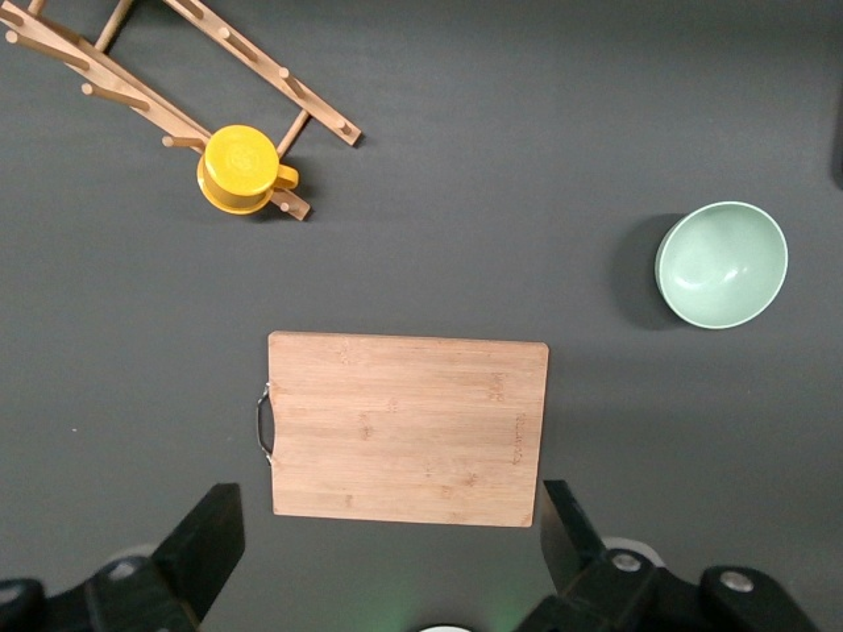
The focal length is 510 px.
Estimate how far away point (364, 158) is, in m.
0.568
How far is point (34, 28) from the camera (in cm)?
46.0
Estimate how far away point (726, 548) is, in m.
0.658
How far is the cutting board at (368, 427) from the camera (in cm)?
62.0
